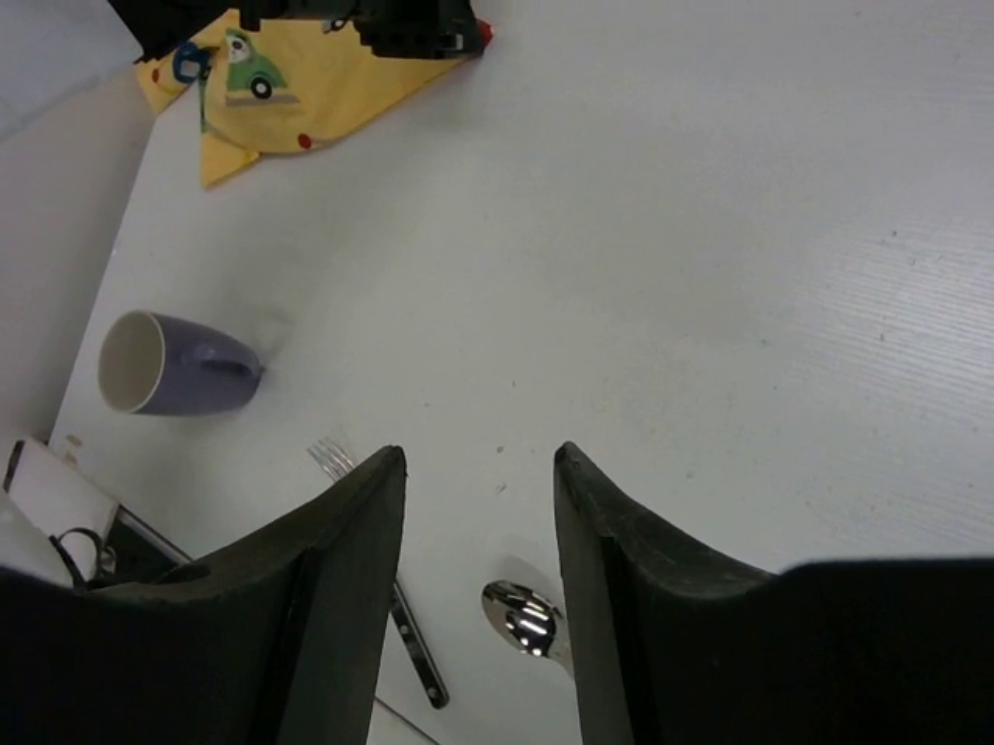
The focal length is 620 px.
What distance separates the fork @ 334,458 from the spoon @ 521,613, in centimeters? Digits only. 20.2
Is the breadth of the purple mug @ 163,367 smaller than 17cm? yes
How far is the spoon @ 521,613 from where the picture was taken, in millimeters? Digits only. 383
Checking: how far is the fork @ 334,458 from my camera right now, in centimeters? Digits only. 49.5
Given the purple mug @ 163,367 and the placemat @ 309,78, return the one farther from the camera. placemat
